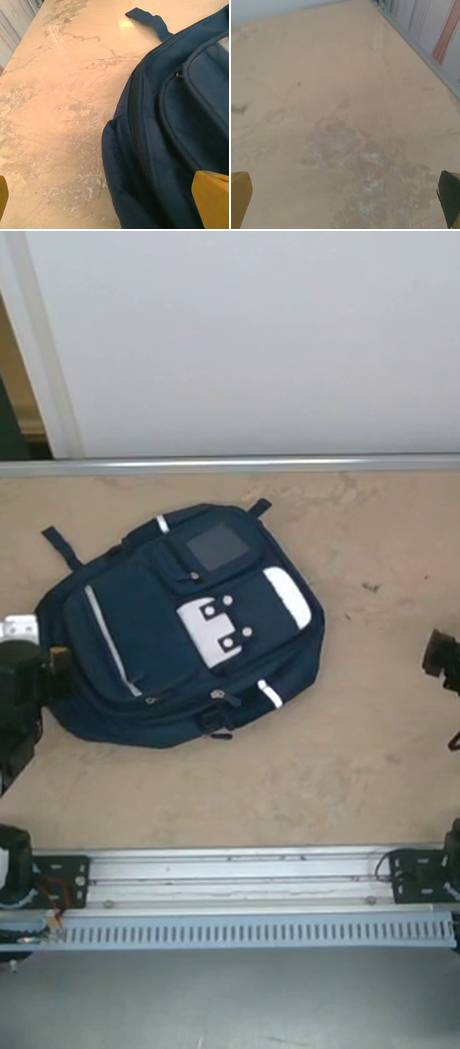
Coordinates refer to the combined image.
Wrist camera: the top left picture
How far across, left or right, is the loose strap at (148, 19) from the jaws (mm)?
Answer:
82 mm right or so.
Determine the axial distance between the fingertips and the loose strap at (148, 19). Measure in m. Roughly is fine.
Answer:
Roughly 0.27 m.
